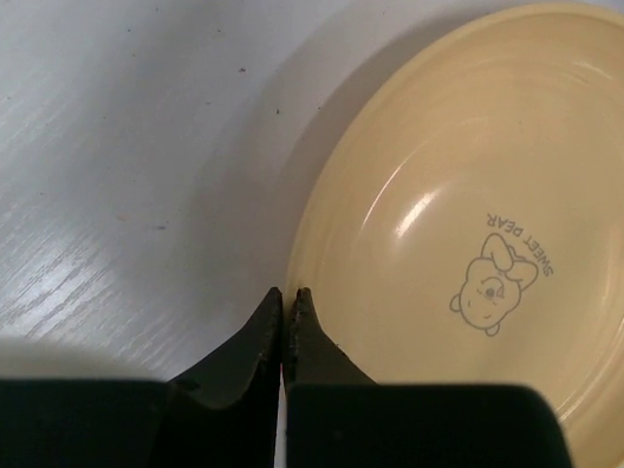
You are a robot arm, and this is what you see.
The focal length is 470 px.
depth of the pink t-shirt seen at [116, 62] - Not in frame.
orange-yellow plate pixel - [495, 253]
lens-to-spot at pixel [488, 337] distance - 7.3 inches.
